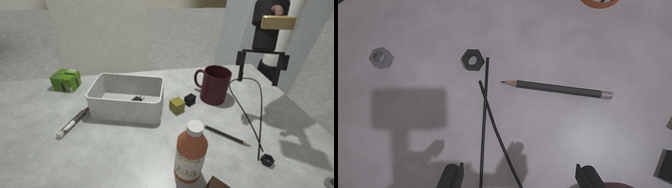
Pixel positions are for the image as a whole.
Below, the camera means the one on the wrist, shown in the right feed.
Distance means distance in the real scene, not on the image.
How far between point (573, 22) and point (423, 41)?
0.694 ft

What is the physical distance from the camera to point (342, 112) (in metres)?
0.31

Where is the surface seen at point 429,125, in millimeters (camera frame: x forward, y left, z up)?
(291, 101, -43)

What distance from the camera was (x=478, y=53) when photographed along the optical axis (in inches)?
11.29

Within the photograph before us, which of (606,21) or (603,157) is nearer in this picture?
(603,157)

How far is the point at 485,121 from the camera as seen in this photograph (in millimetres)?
283

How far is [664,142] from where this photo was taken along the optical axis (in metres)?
0.26

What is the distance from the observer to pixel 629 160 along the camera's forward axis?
0.26 meters

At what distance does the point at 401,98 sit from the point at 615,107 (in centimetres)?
28.3

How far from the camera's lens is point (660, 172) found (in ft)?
0.81

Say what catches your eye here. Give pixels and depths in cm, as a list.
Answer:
- nut (470,55): 29.5 cm
- pencil (561,89): 27.1 cm

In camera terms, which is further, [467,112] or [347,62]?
[347,62]

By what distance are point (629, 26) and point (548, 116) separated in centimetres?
15.8

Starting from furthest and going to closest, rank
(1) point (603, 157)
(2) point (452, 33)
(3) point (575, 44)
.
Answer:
(2) point (452, 33) > (3) point (575, 44) > (1) point (603, 157)

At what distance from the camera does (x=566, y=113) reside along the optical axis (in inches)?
10.76

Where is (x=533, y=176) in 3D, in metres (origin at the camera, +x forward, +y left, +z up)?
(0.265, -0.035, -0.100)

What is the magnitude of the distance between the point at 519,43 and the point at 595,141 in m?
0.16

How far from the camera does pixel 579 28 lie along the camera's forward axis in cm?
29.1
